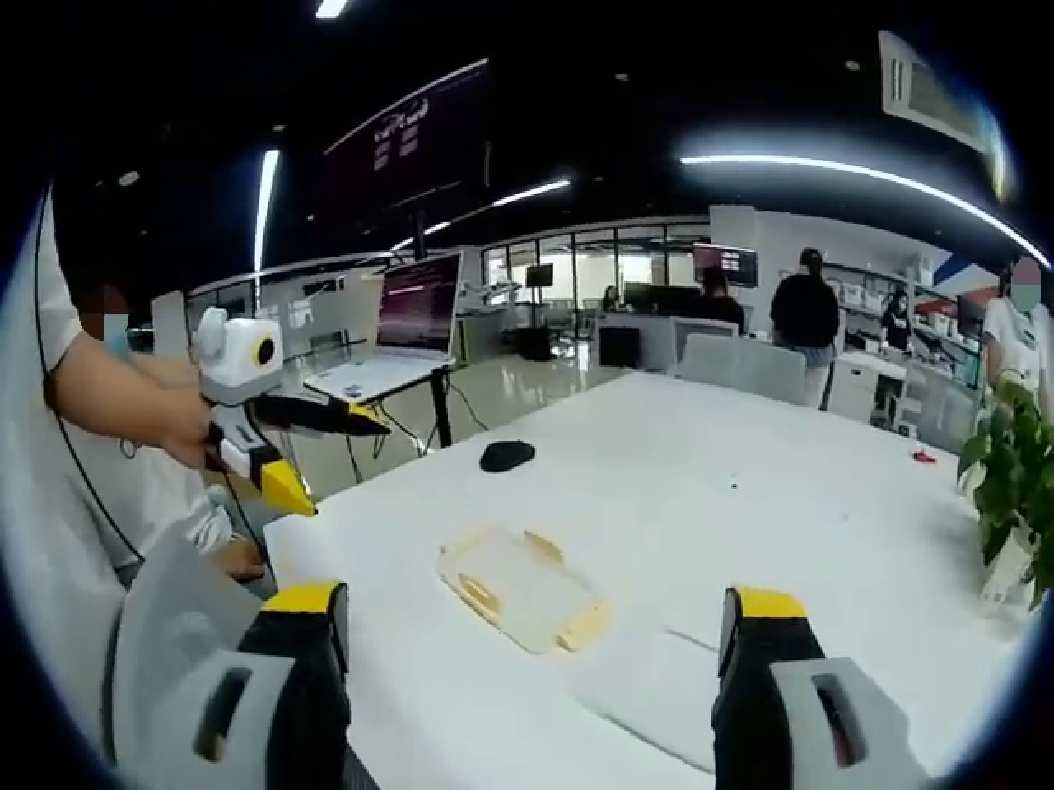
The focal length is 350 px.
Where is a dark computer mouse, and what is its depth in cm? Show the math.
Pixel: (503, 456)
Edge pixels: (481, 456), (532, 456)
Size in pixels = 532 - 481 = 51 px
Physical size ≈ 9.0 cm
Distance from the camera = focal length · physical size / size in pixels = 350 · 9.0 / 51 = 61.8 cm
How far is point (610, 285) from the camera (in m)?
5.078
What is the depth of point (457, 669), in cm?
24.7
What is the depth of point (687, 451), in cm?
61.1
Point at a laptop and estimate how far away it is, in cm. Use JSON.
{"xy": [419, 292], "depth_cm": 75.6}
